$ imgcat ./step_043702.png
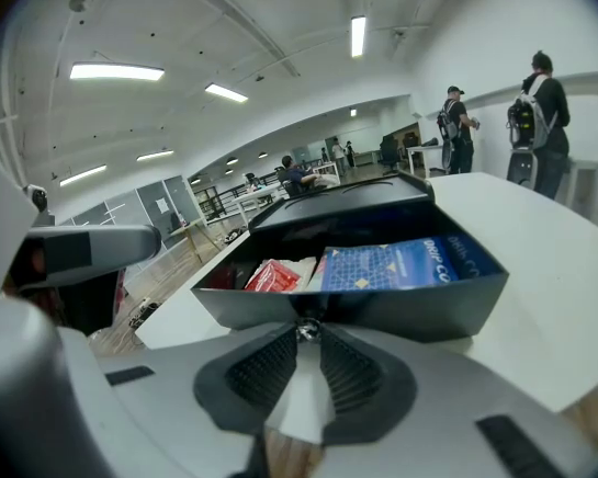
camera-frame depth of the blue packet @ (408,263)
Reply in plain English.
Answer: It's 12 cm away.
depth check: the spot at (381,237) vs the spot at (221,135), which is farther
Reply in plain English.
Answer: Looks like the spot at (221,135).
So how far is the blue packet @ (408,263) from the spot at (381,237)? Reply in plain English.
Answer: They're about 6 cm apart.
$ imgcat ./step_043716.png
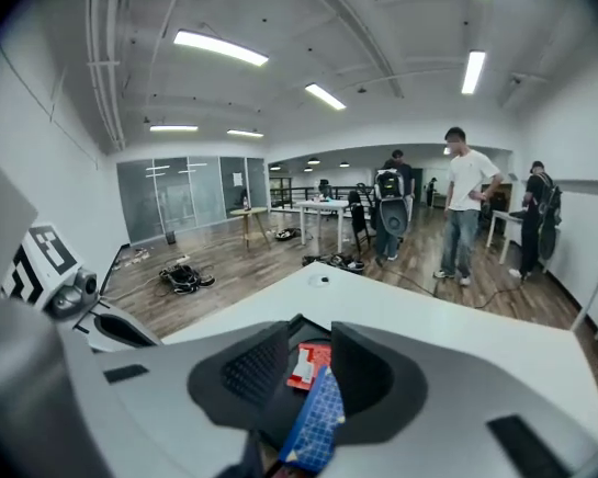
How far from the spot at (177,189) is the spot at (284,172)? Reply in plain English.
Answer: The distance is about 356 cm.
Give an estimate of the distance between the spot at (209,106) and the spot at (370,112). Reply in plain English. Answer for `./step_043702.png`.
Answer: They're about 452 cm apart.
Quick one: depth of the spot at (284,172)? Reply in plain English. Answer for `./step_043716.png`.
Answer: Maybe 583 cm.
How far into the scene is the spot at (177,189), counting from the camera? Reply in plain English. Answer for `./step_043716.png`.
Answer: Depth: 393 cm.
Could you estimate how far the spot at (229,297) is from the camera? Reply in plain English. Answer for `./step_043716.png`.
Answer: 158 cm.
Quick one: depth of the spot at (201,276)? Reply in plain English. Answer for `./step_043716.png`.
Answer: Close to 195 cm.
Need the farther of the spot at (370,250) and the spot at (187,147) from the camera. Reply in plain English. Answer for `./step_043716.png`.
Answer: That would be the spot at (187,147).
